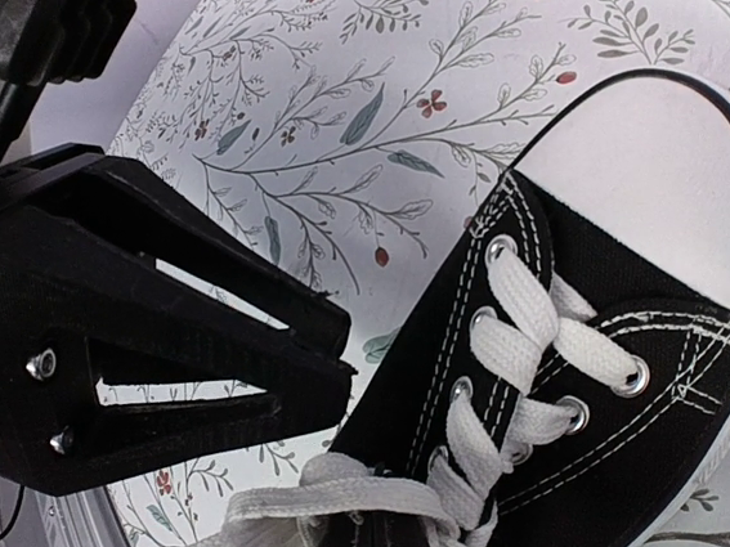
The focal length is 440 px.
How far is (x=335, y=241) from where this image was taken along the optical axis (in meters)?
0.184

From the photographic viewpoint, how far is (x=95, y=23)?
70mm

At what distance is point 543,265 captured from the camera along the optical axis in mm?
87

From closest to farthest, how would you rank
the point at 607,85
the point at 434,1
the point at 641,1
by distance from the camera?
the point at 607,85, the point at 641,1, the point at 434,1

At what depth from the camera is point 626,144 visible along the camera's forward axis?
0.085m

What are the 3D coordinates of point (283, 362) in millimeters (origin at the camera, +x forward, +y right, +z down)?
(84, -16, 17)

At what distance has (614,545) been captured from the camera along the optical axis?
0.244ft

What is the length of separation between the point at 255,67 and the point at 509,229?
24.9 cm

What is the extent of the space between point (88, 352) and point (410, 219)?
0.120 m

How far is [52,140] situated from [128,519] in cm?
47.5

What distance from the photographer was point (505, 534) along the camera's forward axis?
9.0 centimetres

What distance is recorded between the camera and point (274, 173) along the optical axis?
224 mm

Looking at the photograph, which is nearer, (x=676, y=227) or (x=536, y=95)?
(x=676, y=227)

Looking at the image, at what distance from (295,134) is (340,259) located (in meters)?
0.086

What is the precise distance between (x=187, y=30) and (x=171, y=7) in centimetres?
10.7

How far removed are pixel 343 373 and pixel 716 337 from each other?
0.079 m

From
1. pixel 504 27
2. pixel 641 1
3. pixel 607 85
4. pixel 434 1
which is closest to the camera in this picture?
pixel 607 85

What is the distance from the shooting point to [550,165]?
0.097m

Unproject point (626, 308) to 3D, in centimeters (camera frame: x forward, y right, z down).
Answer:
(8.0, 5.4, 0.7)

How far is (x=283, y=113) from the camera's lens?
0.236 m

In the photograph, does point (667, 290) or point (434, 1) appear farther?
point (434, 1)

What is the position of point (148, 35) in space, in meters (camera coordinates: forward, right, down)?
(0.472, -0.286, -0.312)

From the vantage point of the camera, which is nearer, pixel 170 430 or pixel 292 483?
pixel 170 430
